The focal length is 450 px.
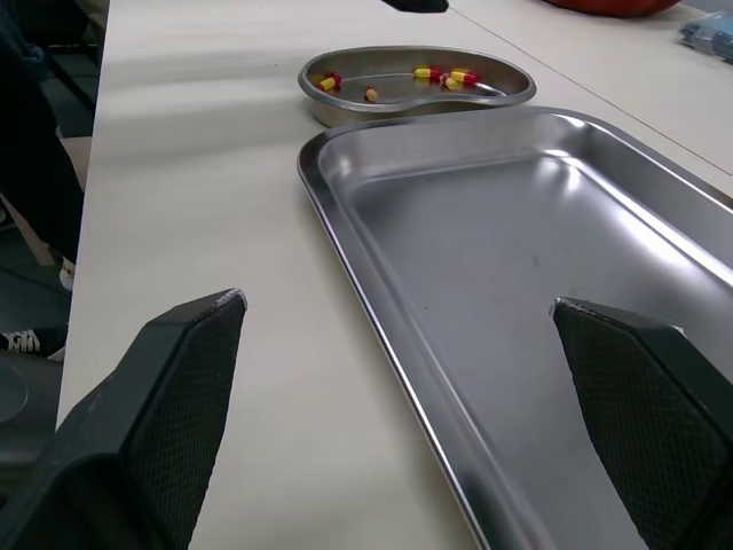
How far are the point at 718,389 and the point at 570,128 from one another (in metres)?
0.268

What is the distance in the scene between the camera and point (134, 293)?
0.628 feet

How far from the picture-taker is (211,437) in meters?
0.078

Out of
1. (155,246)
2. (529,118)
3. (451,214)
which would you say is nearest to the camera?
(155,246)

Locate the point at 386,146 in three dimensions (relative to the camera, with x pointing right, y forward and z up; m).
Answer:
(0.013, 0.266, 0.078)

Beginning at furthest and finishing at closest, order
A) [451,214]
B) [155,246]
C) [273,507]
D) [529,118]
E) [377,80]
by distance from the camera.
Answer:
[377,80] → [529,118] → [451,214] → [155,246] → [273,507]

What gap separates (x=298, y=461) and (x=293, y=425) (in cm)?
1.3

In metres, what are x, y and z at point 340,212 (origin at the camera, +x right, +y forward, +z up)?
(-0.011, 0.205, 0.030)

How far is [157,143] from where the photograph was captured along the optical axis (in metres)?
0.285

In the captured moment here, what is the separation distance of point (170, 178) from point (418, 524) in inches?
8.74

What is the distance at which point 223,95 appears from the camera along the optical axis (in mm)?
338

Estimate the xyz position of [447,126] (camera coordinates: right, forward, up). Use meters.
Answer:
(0.051, 0.275, 0.093)

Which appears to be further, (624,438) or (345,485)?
(345,485)

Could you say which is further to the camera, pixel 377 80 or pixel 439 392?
pixel 377 80

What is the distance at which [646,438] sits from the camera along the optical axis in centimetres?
7.0

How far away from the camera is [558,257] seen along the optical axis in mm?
225

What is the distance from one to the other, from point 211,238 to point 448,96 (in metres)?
0.183

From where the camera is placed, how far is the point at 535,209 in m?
0.253

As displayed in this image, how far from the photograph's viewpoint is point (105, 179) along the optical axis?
0.835ft

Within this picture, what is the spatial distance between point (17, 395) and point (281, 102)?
0.270 metres

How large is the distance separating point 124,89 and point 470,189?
0.276 m

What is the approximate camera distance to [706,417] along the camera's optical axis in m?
0.059

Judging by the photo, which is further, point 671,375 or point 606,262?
point 606,262
